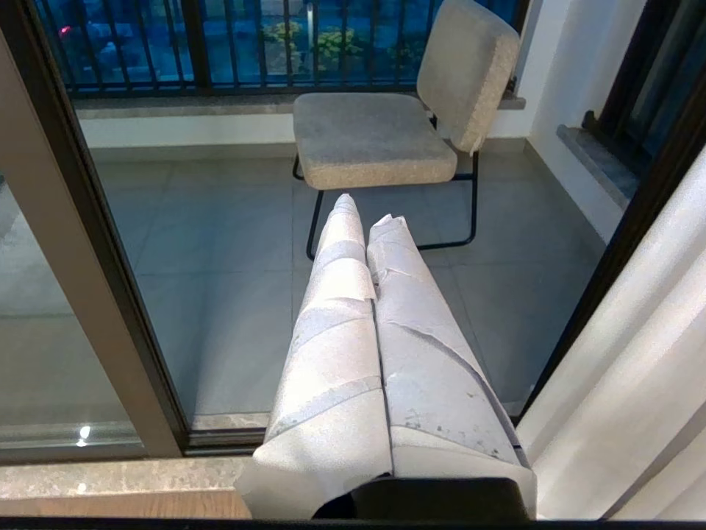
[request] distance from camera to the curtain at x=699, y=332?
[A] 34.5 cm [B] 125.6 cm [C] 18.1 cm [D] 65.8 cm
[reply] [D] 65.8 cm
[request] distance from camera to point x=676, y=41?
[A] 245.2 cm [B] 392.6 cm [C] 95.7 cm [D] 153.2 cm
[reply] [D] 153.2 cm
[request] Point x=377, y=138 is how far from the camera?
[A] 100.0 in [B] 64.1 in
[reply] [B] 64.1 in
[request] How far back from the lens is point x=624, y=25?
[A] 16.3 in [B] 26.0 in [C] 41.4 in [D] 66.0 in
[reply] [D] 66.0 in
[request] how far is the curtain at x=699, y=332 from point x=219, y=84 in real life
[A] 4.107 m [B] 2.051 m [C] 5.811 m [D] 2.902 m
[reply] [B] 2.051 m
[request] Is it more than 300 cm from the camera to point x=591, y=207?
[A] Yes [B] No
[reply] [B] No
